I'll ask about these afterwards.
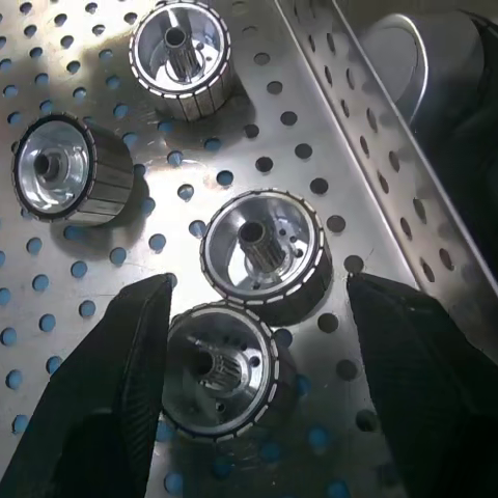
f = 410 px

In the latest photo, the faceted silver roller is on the left.
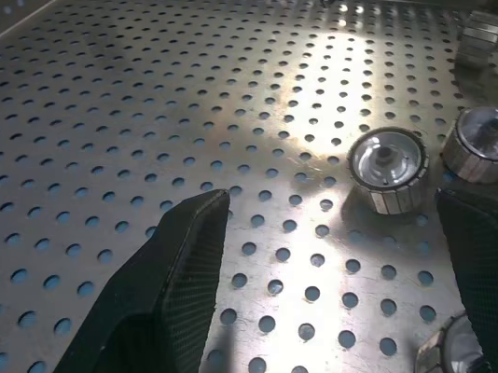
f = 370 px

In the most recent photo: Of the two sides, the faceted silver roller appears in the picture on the right.
